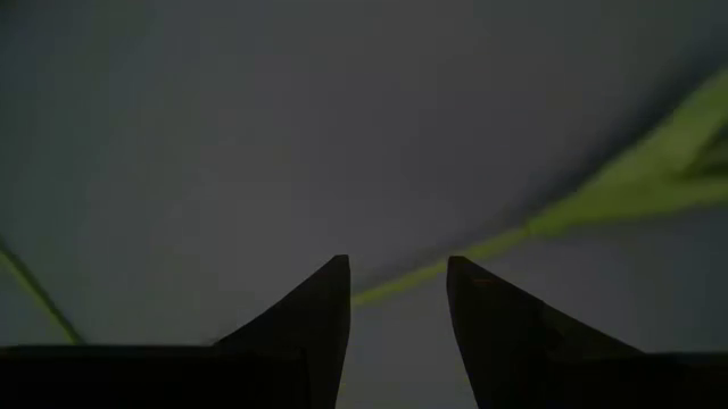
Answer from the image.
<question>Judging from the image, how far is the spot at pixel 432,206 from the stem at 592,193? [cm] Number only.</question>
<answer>6.4</answer>
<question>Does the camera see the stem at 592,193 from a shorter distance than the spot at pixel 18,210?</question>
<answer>yes</answer>
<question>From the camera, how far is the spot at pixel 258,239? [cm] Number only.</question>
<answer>19.2</answer>
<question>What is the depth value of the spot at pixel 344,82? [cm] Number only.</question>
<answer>15.9</answer>
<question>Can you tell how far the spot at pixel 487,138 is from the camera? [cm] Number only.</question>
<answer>15.6</answer>
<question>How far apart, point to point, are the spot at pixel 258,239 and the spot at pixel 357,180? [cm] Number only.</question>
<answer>6.3</answer>
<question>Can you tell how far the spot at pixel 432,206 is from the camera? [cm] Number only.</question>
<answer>16.9</answer>
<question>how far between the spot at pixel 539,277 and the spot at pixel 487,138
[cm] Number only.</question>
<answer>7.0</answer>
